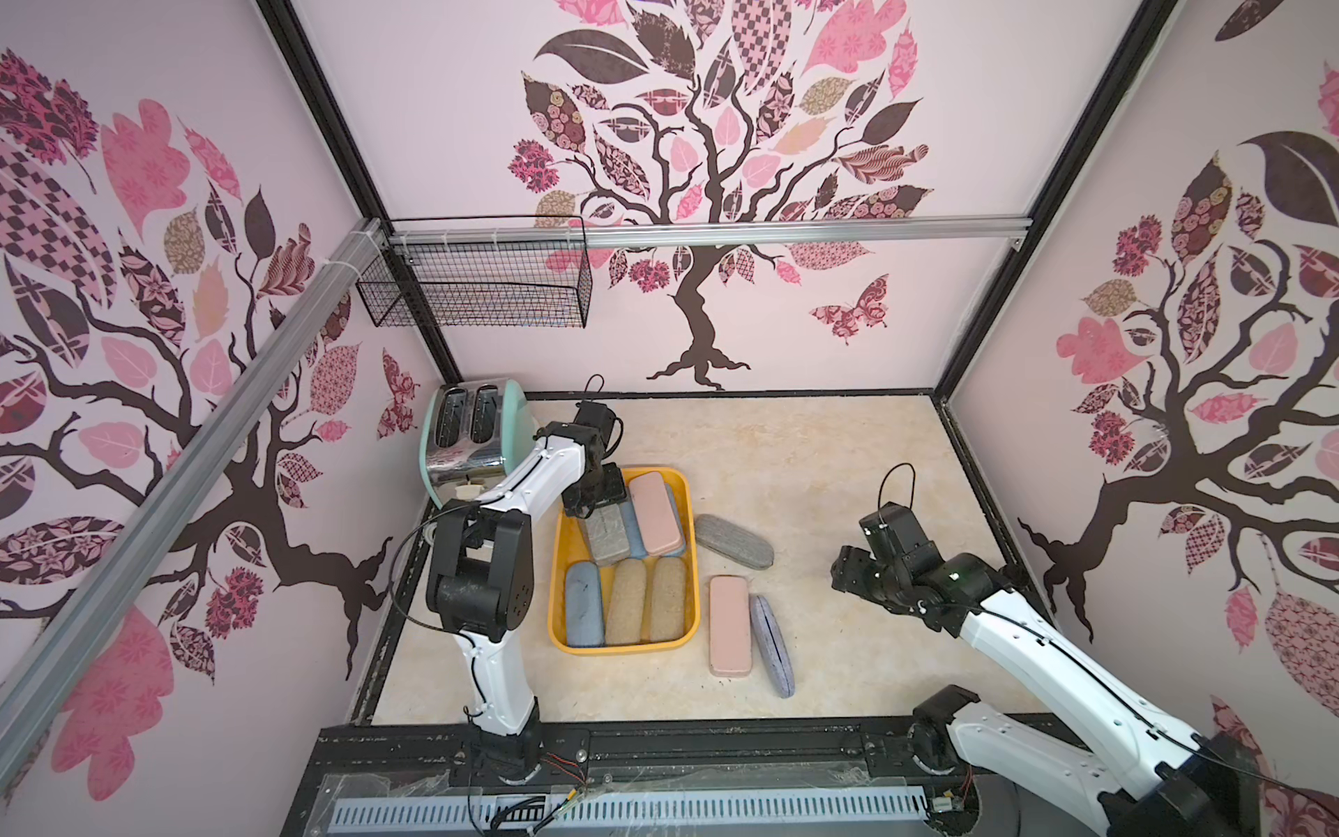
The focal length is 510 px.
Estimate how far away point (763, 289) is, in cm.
107.5
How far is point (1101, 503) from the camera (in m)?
0.83
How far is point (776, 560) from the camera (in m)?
0.97
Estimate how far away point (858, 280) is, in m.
1.06
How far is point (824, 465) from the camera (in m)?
1.11
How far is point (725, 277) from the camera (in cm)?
105.6
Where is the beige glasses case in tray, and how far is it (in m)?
(666, 600), 0.868 m
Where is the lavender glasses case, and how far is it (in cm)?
(768, 634), 81.2 cm
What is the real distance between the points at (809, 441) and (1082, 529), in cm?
51.2
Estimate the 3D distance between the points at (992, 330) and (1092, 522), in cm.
45.6
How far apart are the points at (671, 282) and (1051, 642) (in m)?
0.86
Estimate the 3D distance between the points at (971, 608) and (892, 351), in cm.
81.0
